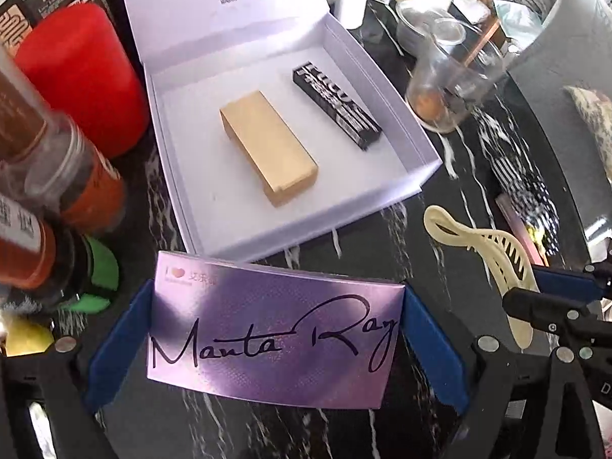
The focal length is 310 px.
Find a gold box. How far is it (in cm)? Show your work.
Pixel: (284, 166)
Opposite edges: (247, 159), (291, 131)
Span in the image = √((291 - 247)² + (159 - 131)²) = 52 px
Actual span ≈ 4.6 cm
Distance = focal length · actual span / span in the image = 310 · 4.6 / 52 = 27.4 cm
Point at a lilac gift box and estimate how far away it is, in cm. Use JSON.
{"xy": [225, 10], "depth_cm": 29.8}
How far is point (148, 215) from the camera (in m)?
0.288
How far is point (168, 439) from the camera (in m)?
0.201
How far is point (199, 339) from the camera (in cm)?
9.6
